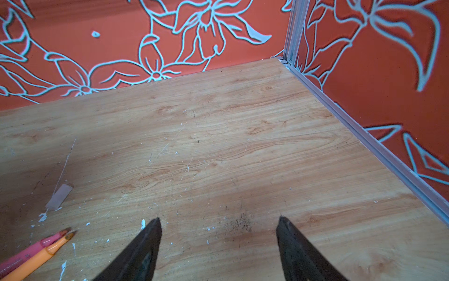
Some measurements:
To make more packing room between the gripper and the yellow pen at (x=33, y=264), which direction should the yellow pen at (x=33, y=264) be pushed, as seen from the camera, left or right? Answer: left
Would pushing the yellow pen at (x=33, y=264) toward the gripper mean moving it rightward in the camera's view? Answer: yes
